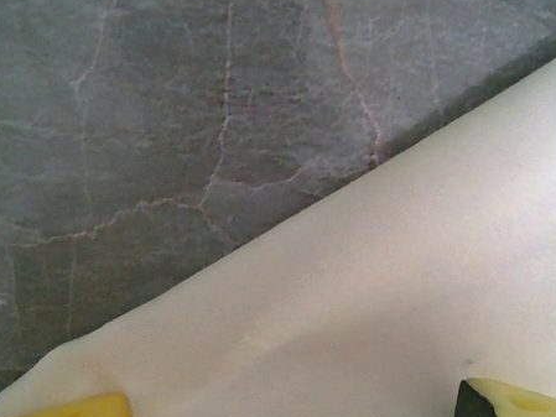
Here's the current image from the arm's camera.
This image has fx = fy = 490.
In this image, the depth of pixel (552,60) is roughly 86mm.
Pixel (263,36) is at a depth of 78mm.
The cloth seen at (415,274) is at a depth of 89mm.
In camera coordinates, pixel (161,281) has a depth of 88mm.
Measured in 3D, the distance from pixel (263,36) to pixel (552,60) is 51mm.
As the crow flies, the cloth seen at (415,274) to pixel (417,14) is 45mm.
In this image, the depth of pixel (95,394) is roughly 87mm.
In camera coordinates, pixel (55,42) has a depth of 75mm.
